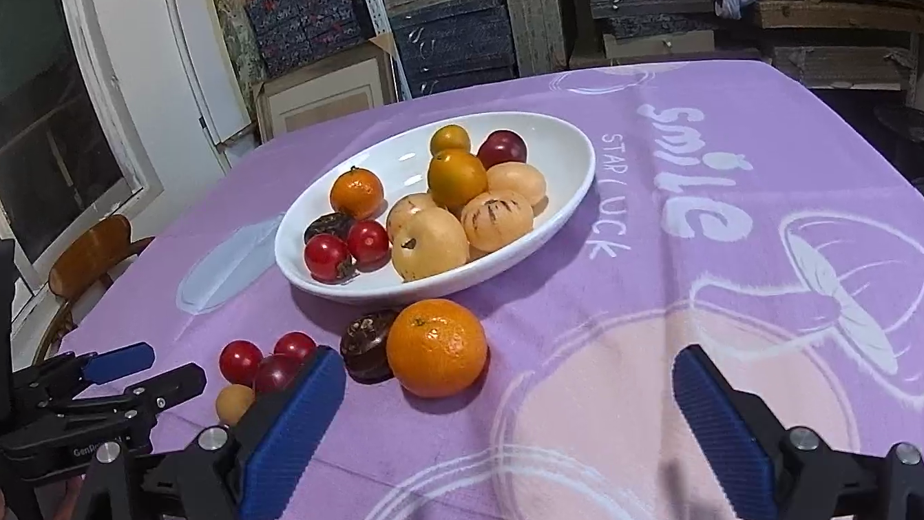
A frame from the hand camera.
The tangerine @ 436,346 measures 46 millimeters across.
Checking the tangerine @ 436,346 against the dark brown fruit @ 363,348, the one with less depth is the tangerine.
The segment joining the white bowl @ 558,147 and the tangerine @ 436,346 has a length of 214 millimeters.
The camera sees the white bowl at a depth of 339 millimeters.
